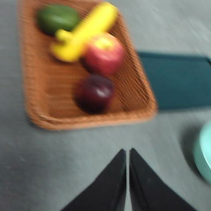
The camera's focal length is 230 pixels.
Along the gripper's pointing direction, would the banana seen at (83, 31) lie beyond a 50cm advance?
No.

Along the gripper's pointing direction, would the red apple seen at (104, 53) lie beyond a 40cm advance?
No.

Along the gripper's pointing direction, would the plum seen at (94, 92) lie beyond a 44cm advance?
No.

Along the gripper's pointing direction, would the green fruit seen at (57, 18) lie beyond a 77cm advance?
No.

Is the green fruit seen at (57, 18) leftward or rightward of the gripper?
Left.

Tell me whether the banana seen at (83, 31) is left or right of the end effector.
Left.

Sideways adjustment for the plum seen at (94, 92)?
Left: 5.2cm.

